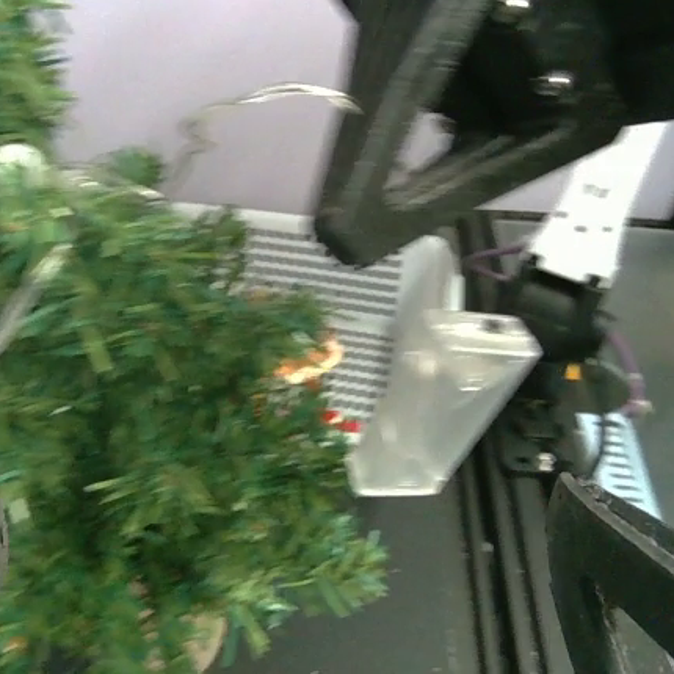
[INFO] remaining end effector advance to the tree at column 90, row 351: 8.4 cm
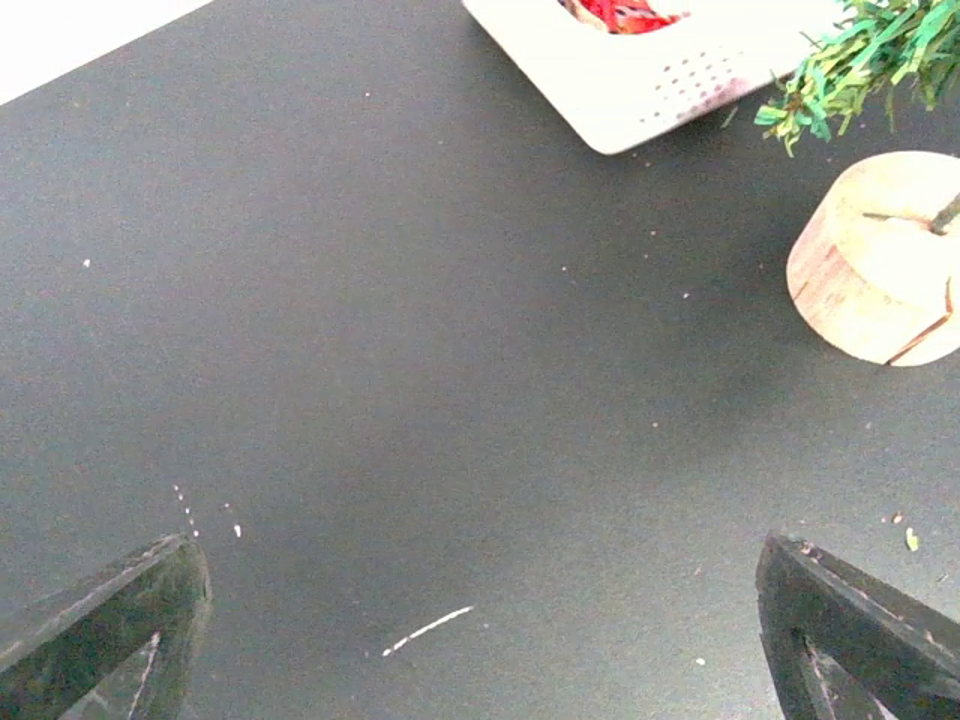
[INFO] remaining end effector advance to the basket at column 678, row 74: 26.2 cm
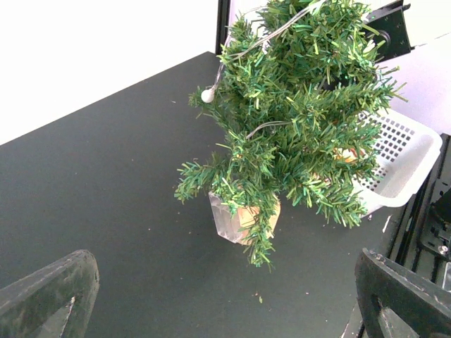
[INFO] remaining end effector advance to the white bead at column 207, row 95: 26.7 cm
